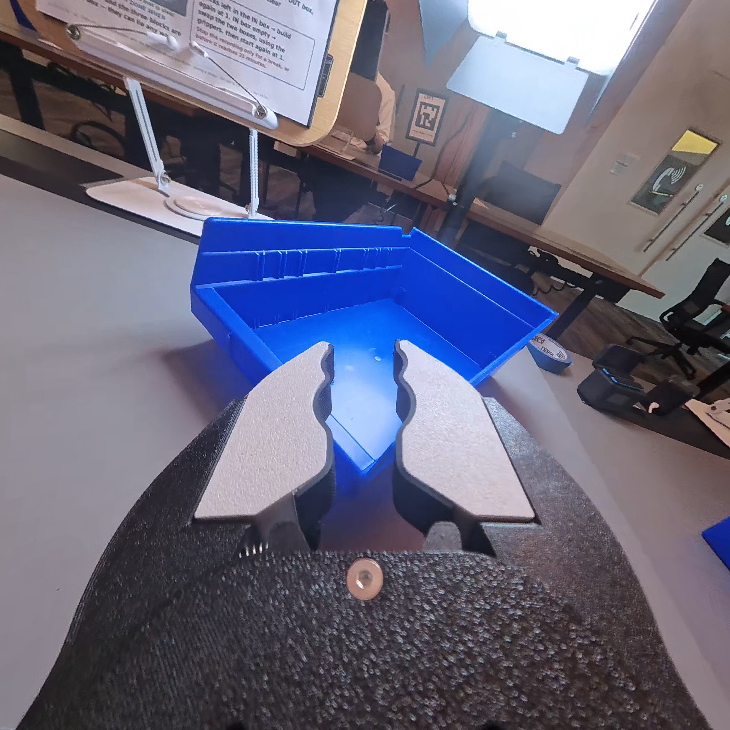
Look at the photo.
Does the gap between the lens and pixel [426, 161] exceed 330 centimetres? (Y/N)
N
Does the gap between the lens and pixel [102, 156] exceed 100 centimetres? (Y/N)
N
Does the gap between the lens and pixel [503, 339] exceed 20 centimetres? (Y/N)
Y
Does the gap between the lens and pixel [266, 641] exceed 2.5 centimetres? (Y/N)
Y
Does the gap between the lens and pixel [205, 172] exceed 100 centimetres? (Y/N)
Y
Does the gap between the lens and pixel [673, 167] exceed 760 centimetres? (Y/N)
N
